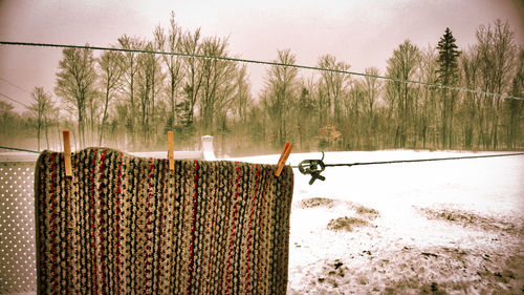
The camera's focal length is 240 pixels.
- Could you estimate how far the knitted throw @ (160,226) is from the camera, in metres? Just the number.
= 0.481
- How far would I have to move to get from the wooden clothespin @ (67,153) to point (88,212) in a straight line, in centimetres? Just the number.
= 11.5
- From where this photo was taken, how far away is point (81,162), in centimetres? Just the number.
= 45.4
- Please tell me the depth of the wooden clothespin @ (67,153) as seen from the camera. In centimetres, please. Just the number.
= 43.9
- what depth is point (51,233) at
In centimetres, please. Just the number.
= 44.3
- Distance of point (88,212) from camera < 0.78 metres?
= yep
